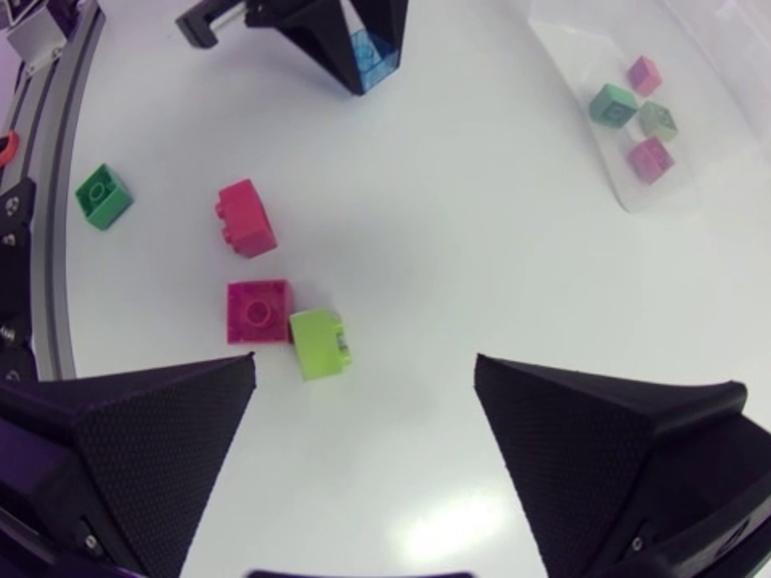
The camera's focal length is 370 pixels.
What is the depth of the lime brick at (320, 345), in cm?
17.1
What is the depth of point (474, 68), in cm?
25.7
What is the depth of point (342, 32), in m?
0.160
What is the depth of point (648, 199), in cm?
20.3
